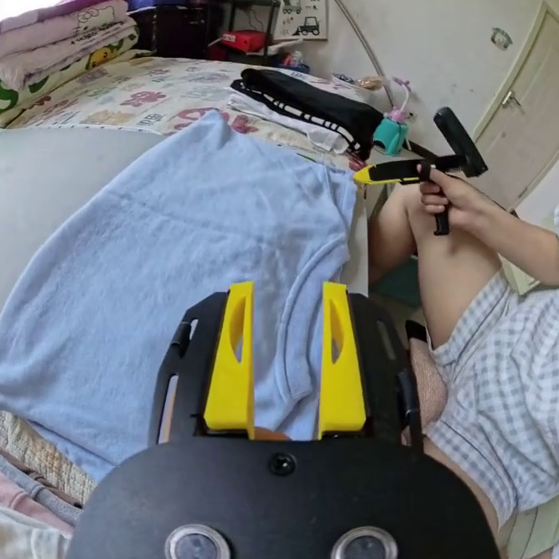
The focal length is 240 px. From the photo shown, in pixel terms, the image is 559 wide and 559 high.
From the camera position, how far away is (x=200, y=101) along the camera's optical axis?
591mm

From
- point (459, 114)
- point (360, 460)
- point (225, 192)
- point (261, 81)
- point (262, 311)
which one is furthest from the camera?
point (459, 114)

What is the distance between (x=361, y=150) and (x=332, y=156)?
4.30 inches

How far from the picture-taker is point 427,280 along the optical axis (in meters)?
0.433

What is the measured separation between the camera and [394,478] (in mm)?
40

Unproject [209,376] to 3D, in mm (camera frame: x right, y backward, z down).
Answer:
(-24, -74, 33)

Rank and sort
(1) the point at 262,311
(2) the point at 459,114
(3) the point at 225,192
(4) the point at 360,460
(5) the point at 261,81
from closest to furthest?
(4) the point at 360,460 → (1) the point at 262,311 → (3) the point at 225,192 → (5) the point at 261,81 → (2) the point at 459,114

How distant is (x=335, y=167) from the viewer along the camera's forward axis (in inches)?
20.78

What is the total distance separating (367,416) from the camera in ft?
0.199

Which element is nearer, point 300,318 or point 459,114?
point 300,318

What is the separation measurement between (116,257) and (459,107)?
2.738m

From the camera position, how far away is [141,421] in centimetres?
19.0

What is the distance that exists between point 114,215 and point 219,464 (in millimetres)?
328

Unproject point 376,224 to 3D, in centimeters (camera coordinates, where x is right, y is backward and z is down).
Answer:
(22.9, -51.9, -13.0)

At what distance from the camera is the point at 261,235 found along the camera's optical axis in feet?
0.979

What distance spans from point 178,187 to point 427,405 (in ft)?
2.058

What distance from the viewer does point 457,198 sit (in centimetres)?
28.5

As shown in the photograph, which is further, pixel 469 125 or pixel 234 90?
pixel 469 125

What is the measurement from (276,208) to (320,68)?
7.315 feet

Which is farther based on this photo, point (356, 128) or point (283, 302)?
point (356, 128)

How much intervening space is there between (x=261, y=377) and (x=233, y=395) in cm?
17.0

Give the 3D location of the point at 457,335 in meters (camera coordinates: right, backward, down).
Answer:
(0.340, -0.368, 0.108)

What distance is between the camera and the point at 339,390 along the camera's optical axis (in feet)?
0.227
